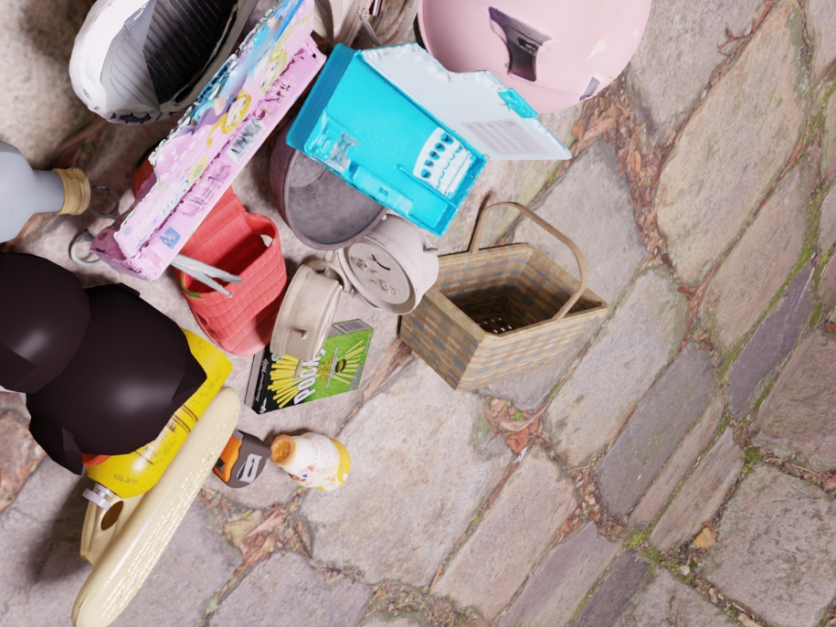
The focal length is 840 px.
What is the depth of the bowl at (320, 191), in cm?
77.1
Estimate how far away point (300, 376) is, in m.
0.908
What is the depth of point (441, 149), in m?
0.684
